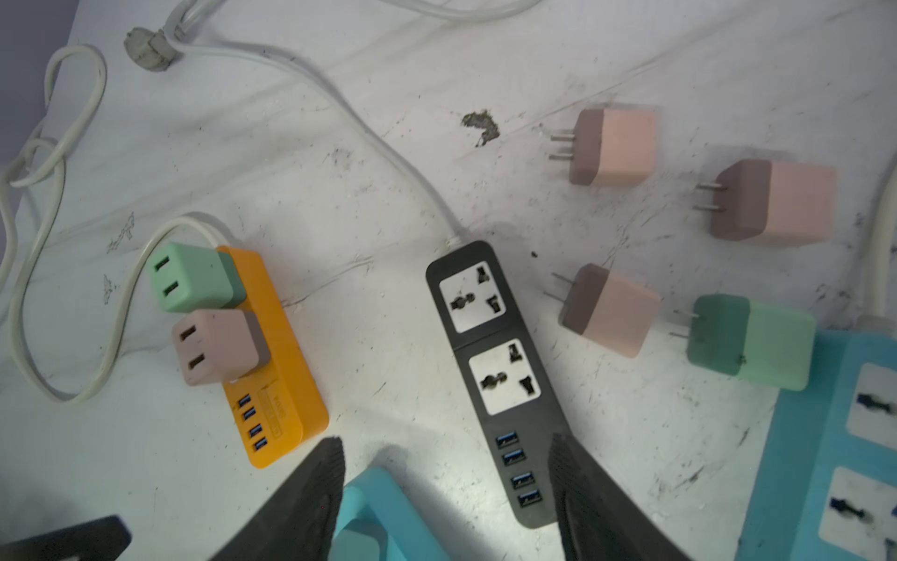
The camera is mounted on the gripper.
Query: Is the TCP nearer the orange socket strip at (286, 389) or the black strip at (496, 363)?
Result: Closer one's the black strip.
Query: How much does the wrist need to advance for the fingertips to be even with the pink plug at (218, 347), in m?
Result: About 0.094 metres.
Query: Estimate how much forward motion is left before the fingertips draw level with the loose green plug at (753, 340). Measure in m.
Result: About 0.073 metres along the axis.
Query: Do I correct left or right to get aligned with the loose green plug at (753, 340)?
Result: Going by the photo, right.
